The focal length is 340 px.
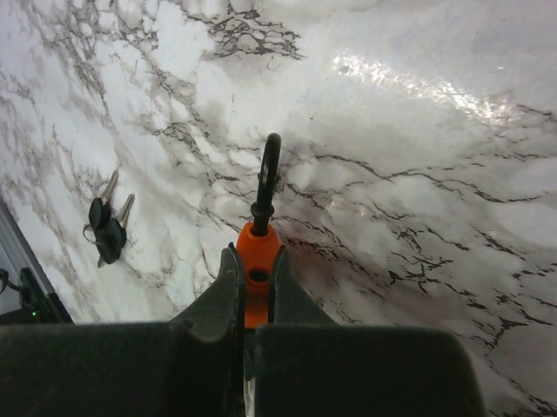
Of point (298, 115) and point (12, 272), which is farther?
point (12, 272)

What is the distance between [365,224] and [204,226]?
0.113m

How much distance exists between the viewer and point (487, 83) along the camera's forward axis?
111 millimetres

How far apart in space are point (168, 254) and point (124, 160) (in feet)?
0.296

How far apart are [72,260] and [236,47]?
338mm

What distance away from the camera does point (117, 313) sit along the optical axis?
33.0cm

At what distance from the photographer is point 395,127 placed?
133mm

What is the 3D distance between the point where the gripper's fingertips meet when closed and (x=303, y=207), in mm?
33

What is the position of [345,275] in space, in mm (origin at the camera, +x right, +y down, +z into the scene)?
(30, 30, 157)

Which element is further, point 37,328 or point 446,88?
point 446,88

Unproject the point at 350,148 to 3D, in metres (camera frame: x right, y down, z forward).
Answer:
(0.030, -0.027, 0.147)

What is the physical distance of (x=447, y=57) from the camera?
118 mm

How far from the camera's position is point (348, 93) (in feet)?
0.472

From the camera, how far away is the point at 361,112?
141 mm

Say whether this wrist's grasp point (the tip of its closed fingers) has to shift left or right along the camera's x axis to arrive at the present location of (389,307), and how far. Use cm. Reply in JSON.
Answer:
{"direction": "right", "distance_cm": 5.2}

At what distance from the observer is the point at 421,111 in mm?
126

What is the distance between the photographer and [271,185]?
140 millimetres

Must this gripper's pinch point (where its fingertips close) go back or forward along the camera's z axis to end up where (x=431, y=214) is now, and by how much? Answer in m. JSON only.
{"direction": "back", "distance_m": 0.020}

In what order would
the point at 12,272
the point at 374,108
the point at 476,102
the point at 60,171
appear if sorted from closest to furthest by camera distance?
1. the point at 476,102
2. the point at 374,108
3. the point at 60,171
4. the point at 12,272

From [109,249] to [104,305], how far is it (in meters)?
0.089

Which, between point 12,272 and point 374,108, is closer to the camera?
point 374,108

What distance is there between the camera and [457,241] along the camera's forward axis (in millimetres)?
124

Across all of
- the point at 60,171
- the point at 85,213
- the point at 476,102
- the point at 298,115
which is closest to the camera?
the point at 476,102

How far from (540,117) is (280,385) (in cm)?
11.7

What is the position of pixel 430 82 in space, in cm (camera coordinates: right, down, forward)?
(5.4, -4.6, 12.3)

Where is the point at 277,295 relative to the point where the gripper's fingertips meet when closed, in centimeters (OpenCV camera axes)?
(0.5, 0.3, -5.7)

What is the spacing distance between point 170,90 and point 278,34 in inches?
3.75
